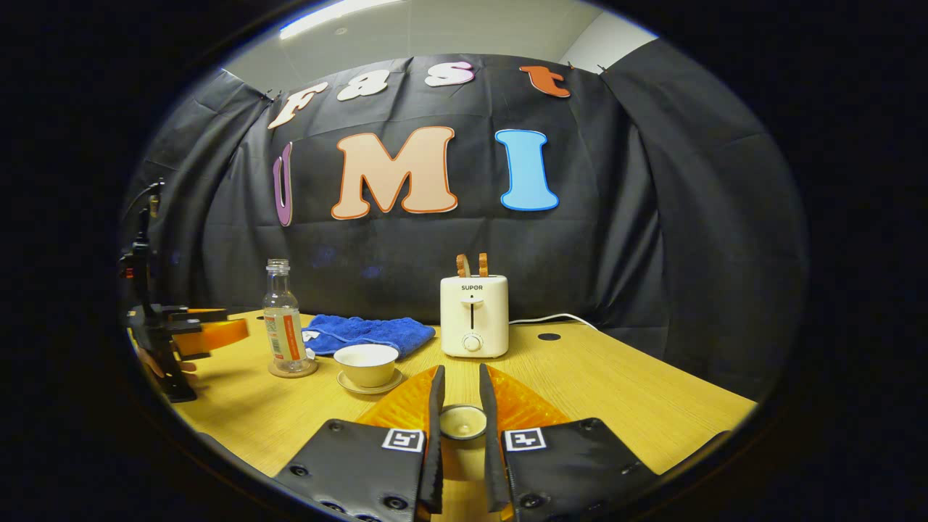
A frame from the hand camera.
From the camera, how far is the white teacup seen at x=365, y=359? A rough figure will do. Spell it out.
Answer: twenty-nine centimetres
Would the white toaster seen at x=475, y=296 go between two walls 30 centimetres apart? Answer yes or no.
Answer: yes
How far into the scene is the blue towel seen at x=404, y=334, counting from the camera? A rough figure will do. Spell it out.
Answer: forty-four centimetres
